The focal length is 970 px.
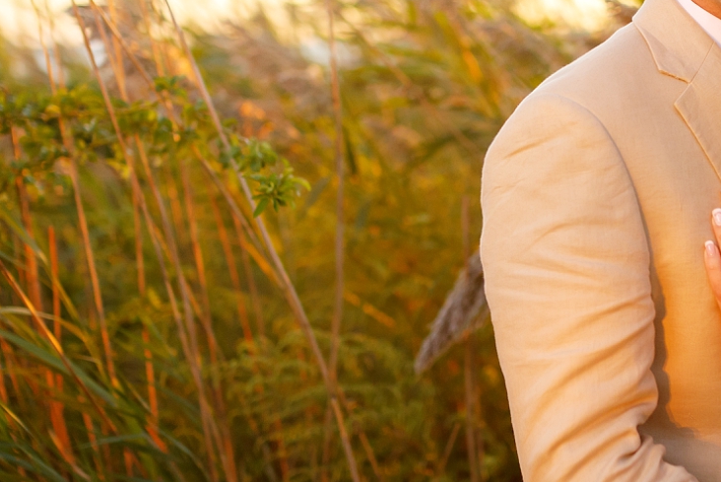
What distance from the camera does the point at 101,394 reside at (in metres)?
2.50

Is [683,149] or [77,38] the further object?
[77,38]

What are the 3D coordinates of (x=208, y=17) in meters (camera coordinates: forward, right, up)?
(5.31, -0.81, 1.21)

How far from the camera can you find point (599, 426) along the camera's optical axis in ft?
4.90

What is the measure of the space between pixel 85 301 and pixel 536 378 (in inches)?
75.6

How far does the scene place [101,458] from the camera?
8.74 ft

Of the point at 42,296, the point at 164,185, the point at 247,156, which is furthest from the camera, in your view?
the point at 164,185

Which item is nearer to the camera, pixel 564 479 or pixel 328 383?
pixel 564 479

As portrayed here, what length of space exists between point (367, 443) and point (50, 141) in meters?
1.17

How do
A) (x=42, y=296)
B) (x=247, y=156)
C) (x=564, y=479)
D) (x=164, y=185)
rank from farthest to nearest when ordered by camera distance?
(x=164, y=185)
(x=42, y=296)
(x=247, y=156)
(x=564, y=479)

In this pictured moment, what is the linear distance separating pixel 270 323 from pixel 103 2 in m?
1.23

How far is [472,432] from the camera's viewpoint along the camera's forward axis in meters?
2.73

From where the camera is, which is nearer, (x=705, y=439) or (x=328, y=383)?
(x=705, y=439)

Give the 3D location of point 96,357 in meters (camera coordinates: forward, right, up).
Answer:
(2.61, -0.67, -0.30)

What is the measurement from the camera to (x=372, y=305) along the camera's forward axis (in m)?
3.47

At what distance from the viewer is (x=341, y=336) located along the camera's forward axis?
3.10 meters

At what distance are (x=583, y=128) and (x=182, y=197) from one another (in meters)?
2.57

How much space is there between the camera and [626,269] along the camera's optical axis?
4.93 ft

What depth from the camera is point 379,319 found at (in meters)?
3.48

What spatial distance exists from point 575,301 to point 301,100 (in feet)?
6.27

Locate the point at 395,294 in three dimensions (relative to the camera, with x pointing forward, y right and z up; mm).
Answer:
(3452, 130, -188)

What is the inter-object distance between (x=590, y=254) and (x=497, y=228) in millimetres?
177

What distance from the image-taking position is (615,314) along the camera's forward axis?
1489 millimetres
